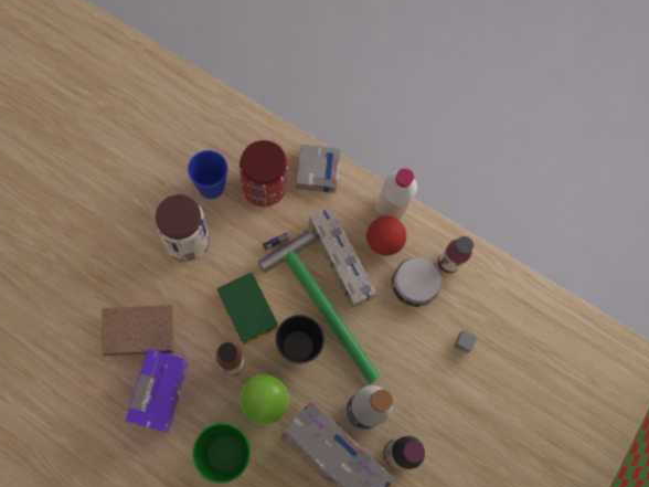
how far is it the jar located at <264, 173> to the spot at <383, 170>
Roughly 119 centimetres.
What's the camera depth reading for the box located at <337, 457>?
Roughly 99 centimetres.
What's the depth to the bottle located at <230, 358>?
Roughly 111 centimetres.
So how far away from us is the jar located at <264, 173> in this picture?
Roughly 122 centimetres.
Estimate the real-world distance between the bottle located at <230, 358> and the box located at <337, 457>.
Roughly 23 centimetres.
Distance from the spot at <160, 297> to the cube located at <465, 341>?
Roughly 54 centimetres.
